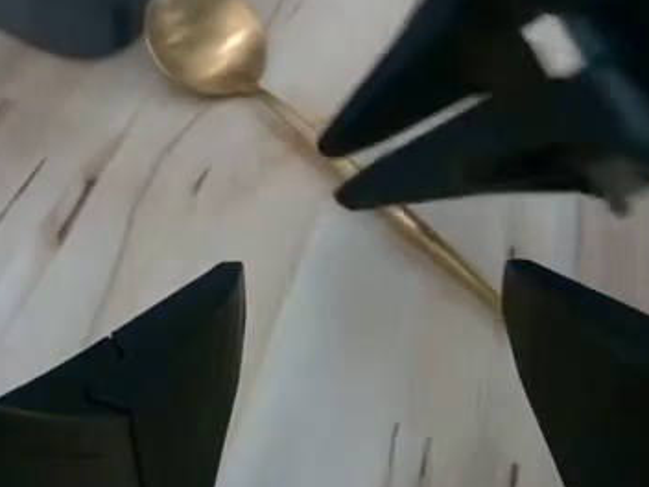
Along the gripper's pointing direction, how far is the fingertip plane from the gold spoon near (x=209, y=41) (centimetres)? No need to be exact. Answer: 14 centimetres
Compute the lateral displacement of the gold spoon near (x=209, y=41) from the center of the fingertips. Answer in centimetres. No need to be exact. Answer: 5 centimetres to the left
